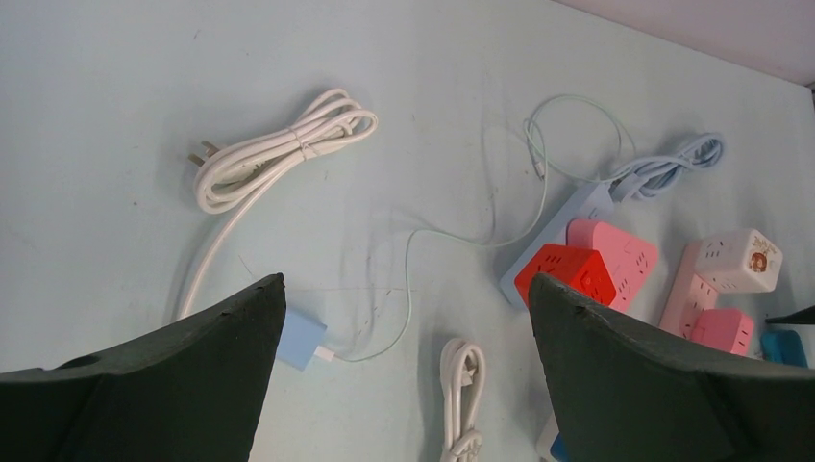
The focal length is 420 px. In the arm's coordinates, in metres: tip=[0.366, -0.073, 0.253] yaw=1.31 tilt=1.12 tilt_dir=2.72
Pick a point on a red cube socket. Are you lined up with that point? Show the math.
Red cube socket: pixel (573, 264)
Going straight down, the gripper lands at: (322, 310)
Error right in the image: about 0.208 m
Error up in the image: about 0.038 m
Image right, in the arm's axes = (cos(yaw), sin(yaw)) = (cos(1.31), sin(1.31)) = (0.258, 0.966)
Image up, in the arm's axes = (-sin(yaw), cos(yaw)) = (-0.966, 0.258)
Move = error right * image right + error up * image up = 0.208 * (0.258, 0.966) + 0.038 * (-0.966, 0.258) = (0.017, 0.211) m
Goal = tip + move = (0.366, -0.073) + (0.017, 0.211) = (0.383, 0.138) m
Distance to move = sqrt(0.017^2 + 0.211^2) = 0.212 m
Lined up (within 0.02 m)? 0.212 >= 0.02, so no
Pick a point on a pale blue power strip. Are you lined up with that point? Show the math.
Pale blue power strip: pixel (589, 204)
Going straight down, the gripper lands at: (322, 310)
Error right in the image: about 0.280 m
Error up in the image: about 0.114 m
Image right, in the arm's axes = (cos(yaw), sin(yaw)) = (cos(1.31), sin(1.31)) = (0.258, 0.966)
Image up, in the arm's axes = (-sin(yaw), cos(yaw)) = (-0.966, 0.258)
Move = error right * image right + error up * image up = 0.280 * (0.258, 0.966) + 0.114 * (-0.966, 0.258) = (-0.038, 0.300) m
Goal = tip + move = (0.366, -0.073) + (-0.038, 0.300) = (0.328, 0.227) m
Distance to move = sqrt((-0.038)^2 + 0.300^2) = 0.302 m
Lined up (within 0.02 m)? 0.302 >= 0.02, so no
